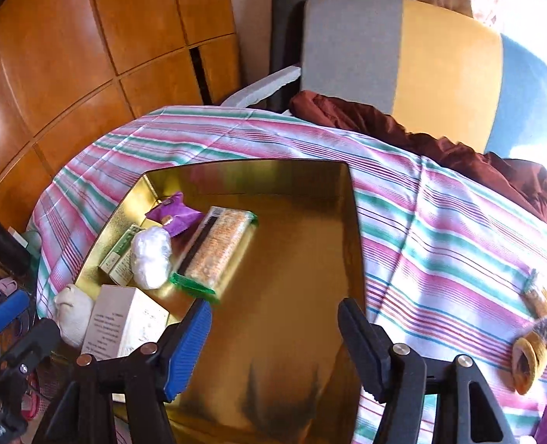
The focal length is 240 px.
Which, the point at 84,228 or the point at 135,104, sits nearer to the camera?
the point at 84,228

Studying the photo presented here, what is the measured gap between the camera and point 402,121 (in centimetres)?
71.7

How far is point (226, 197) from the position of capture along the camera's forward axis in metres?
0.307

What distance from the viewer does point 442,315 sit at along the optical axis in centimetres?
17.0

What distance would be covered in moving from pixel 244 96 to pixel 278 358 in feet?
2.202

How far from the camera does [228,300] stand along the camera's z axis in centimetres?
21.4

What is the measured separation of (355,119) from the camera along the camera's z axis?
45.2 cm

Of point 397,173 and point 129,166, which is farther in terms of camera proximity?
point 129,166

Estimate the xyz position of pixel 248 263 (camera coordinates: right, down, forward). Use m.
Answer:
(-0.025, 0.042, 0.238)

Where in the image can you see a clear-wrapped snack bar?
(217,247)

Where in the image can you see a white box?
(124, 321)

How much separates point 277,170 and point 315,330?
17.8 centimetres

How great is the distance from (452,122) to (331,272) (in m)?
0.794

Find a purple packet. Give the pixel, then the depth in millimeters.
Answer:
(176, 215), 263 millimeters

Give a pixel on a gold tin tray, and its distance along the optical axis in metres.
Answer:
(310, 238), 0.248 metres

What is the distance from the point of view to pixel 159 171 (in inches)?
11.58

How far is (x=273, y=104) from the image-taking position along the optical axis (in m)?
0.965

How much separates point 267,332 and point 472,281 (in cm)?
22.6

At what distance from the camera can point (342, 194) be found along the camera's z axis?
0.270 metres

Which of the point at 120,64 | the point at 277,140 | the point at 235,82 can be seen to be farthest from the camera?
the point at 235,82

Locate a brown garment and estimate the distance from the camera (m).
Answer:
(445,153), 0.310 m

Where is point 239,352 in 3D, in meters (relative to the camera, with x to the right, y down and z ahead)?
(-0.029, 0.111, 0.179)
